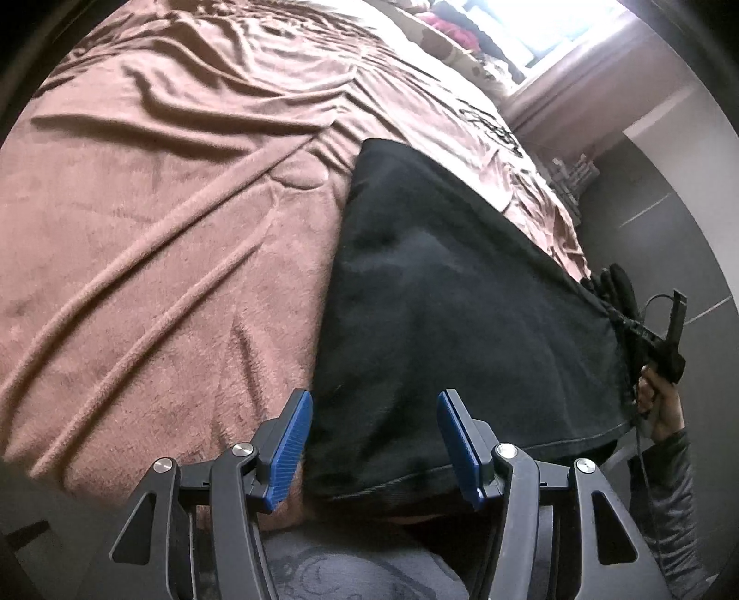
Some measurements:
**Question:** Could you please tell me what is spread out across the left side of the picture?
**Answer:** a pinkish-brown blanket

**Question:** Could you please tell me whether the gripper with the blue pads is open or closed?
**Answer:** open

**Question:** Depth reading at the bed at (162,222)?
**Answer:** 114 mm.

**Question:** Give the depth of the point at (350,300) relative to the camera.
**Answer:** 144 mm.

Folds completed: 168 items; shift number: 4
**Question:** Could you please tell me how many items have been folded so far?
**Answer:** 168 items

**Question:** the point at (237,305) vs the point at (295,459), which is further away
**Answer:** The point at (237,305).

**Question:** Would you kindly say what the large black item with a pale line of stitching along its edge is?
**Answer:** a piece of black fabric

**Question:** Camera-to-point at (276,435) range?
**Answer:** 81 mm.

